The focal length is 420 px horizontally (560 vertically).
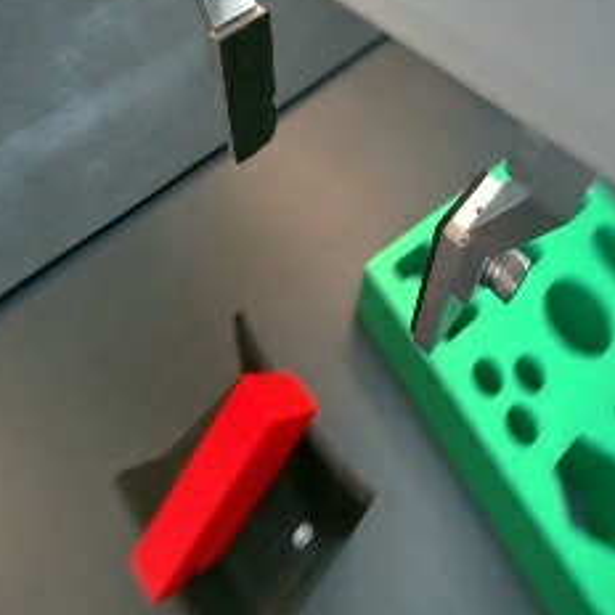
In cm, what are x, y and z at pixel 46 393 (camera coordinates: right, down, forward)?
(-19.8, 4.9, 31.4)

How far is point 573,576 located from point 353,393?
16.4cm

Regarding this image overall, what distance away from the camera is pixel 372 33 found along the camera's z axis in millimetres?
515

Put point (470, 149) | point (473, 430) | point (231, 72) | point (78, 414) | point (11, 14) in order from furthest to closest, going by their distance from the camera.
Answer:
point (470, 149)
point (11, 14)
point (78, 414)
point (473, 430)
point (231, 72)

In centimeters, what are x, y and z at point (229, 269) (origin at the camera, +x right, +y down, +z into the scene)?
(-7.0, -2.6, 37.1)

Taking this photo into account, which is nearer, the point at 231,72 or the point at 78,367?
the point at 231,72

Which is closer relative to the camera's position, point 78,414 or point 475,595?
point 475,595

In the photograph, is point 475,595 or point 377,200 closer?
point 475,595

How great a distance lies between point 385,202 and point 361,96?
12.5 cm

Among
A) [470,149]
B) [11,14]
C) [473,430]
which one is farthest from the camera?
[470,149]

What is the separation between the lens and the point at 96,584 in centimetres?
26.7

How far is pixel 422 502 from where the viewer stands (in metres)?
0.300

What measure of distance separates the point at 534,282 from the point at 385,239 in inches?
5.17

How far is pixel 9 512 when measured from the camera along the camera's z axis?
0.921 feet

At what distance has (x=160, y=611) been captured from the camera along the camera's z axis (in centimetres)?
26.3

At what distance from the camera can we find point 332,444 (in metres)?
0.314

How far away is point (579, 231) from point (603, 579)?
0.210 meters

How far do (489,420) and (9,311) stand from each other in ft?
1.234

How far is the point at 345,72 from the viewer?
1.628 feet

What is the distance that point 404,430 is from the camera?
32.1 centimetres

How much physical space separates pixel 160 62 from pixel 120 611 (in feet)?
1.122

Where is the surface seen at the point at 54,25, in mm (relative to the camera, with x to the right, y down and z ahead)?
(-213, -178, 344)

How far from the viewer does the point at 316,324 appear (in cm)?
35.4
